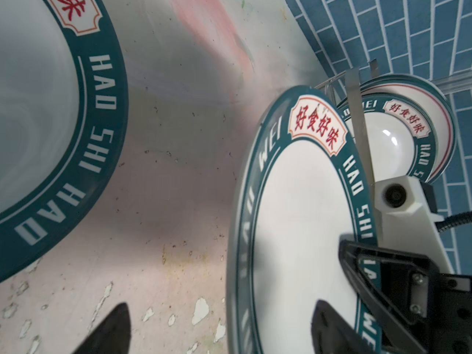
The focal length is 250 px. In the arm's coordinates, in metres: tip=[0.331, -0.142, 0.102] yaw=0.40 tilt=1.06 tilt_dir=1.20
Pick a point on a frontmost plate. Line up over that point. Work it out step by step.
Frontmost plate: pixel (301, 125)
Where the gripper would land: (97, 281)
Gap right in the picture ≈ 0.053 m
Gap up in the picture ≈ 0.082 m
Picture right, in the arm's axes = (cos(yaw), sin(yaw)) = (cos(0.40), sin(0.40)) = (0.921, 0.389)
Picture up, in the arm's axes = (-sin(yaw), cos(yaw)) = (-0.389, 0.921)
Move = gap right × picture right + gap up × picture up = 0.053 × (0.921, 0.389) + 0.082 × (-0.389, 0.921) = (0.017, 0.096) m
Target = tip + move = (0.331, -0.142) + (0.017, 0.096) = (0.348, -0.046) m
Distance to move = √(0.017² + 0.096²) = 0.097 m
Already lined up (within 0.02 m)? 0.097 ≥ 0.02, so no
